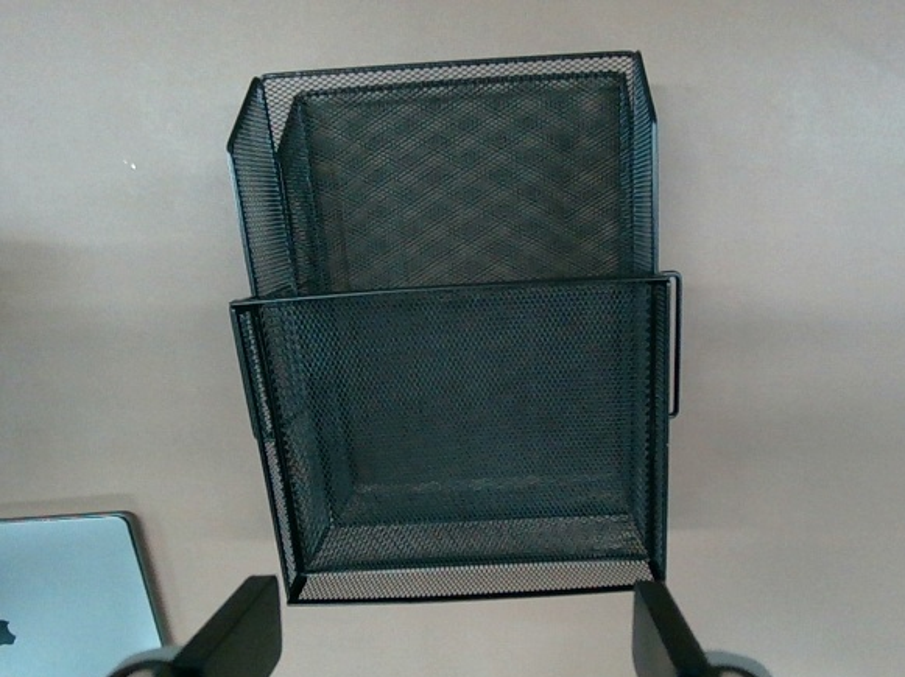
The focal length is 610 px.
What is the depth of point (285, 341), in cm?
38.7
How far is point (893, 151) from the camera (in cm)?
45.2
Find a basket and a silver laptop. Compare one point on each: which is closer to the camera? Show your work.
Basket: at (461, 439), depth ~ 51.5 cm
Silver laptop: at (78, 613), depth ~ 57.4 cm
Depths: 51.5 < 57.4
Closer: basket
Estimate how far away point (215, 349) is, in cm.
50.2
